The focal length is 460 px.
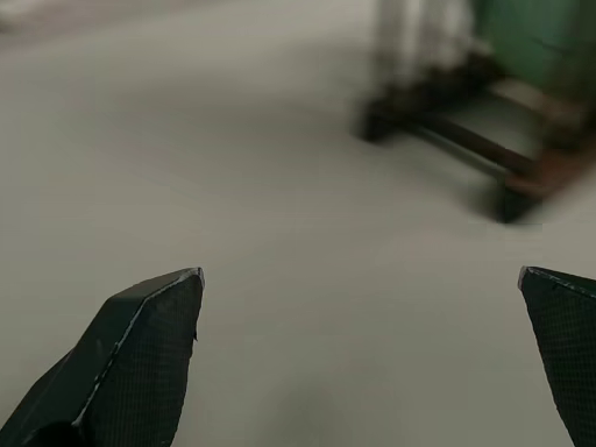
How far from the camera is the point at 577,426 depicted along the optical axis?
77 millimetres

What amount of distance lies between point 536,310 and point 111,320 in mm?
83

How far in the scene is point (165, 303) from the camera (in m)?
0.082

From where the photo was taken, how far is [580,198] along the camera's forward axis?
0.221 m

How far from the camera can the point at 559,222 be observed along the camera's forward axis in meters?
0.207

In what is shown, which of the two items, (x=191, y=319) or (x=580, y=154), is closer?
(x=191, y=319)

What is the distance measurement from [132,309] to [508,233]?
6.96 inches

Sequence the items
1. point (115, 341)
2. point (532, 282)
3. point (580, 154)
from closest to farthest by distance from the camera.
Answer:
point (115, 341) < point (532, 282) < point (580, 154)

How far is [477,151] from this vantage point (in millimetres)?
242

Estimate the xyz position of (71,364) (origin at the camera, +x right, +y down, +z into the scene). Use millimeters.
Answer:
(-31, 20, 64)

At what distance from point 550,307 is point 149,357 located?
0.075 m

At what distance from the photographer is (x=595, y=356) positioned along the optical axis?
2.84 inches

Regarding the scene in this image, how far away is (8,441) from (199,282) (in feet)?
0.165

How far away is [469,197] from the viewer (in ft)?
0.737

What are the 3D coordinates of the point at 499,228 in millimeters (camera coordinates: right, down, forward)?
(92, 2, 204)

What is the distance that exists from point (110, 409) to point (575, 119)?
0.807 feet

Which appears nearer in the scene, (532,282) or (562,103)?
(532,282)

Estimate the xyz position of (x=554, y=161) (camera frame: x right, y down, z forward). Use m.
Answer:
(0.125, -0.031, 0.219)

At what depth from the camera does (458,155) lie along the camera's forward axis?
25.7cm

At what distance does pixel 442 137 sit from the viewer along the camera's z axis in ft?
0.894

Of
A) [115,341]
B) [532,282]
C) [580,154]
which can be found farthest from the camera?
[580,154]

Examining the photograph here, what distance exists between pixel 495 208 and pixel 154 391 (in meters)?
0.184

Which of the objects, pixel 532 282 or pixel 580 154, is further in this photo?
pixel 580 154
